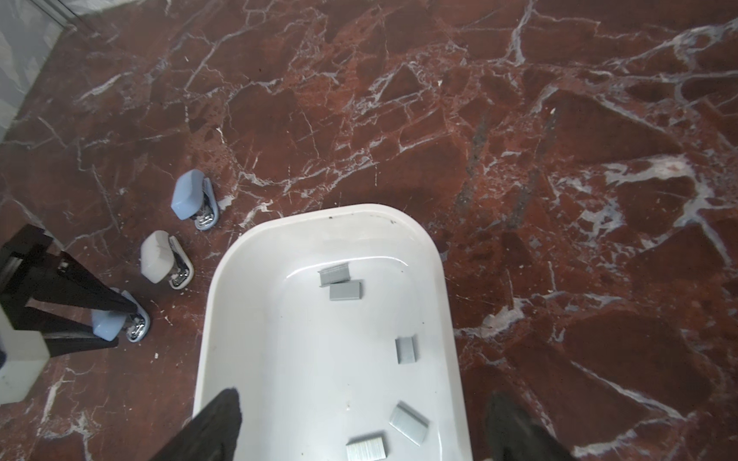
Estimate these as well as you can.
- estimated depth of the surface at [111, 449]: 257 millimetres
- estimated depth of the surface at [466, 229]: 238 millimetres
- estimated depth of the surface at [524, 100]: 262 millimetres
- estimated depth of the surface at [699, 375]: 177 millimetres
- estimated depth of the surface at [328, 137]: 307 millimetres
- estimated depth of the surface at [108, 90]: 456 millimetres
